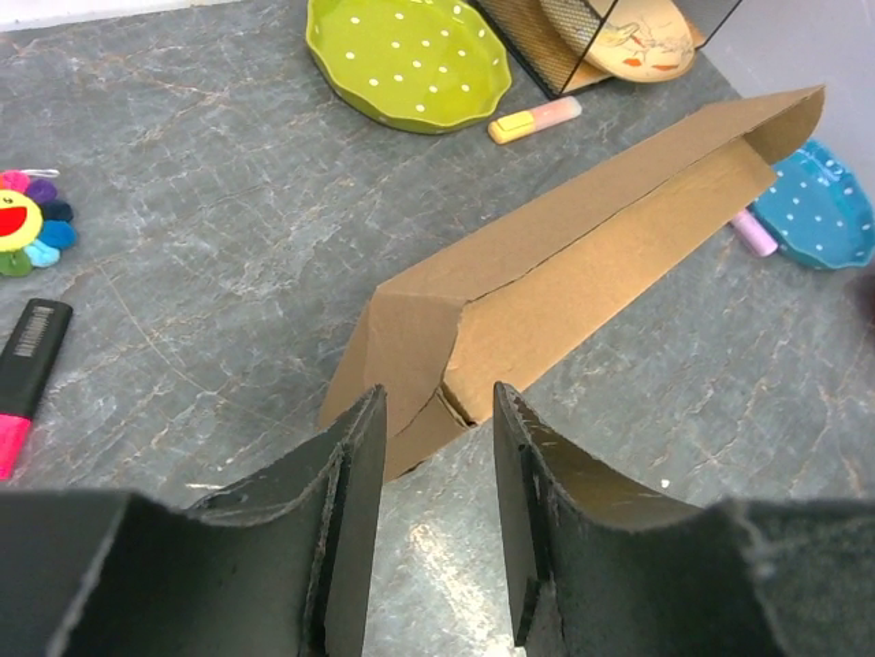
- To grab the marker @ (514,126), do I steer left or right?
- To line up with the marker @ (514,126), the gripper must shift right.
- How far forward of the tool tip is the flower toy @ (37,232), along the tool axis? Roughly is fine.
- The forward distance from the fingertips along the approach axis to the flower toy @ (37,232) is 18 centimetres.
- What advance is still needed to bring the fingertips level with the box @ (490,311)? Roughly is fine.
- Counting only the direction the gripper points, the box @ (490,311) is ahead of the jaw tips by 6 centimetres.
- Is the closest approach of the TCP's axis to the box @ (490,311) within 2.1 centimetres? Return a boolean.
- False
